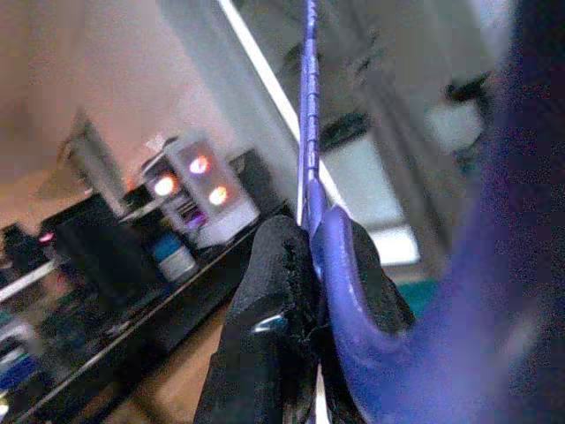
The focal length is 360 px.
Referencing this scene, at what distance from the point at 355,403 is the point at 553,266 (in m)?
0.039

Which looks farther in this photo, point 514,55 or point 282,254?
point 282,254

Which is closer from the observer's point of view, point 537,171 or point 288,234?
point 537,171

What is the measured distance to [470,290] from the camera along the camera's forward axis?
0.167 ft

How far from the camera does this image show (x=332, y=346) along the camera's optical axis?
0.067m

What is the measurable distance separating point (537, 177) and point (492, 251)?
0.012 metres

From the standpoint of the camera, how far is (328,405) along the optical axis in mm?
65

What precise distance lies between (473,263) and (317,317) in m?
0.029

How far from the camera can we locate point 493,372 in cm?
5.1

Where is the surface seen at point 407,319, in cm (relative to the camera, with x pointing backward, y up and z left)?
(-6.4, -2.0, -2.3)

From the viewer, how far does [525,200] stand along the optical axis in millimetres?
48

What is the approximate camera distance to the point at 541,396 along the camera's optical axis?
0.050m

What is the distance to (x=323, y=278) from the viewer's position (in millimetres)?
72

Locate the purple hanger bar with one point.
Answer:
[308,133]

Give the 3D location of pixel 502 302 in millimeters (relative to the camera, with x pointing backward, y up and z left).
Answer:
(-50, -13, -31)

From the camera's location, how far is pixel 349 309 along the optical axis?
0.061m

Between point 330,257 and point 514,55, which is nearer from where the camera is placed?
point 514,55

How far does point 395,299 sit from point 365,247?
0.038 ft
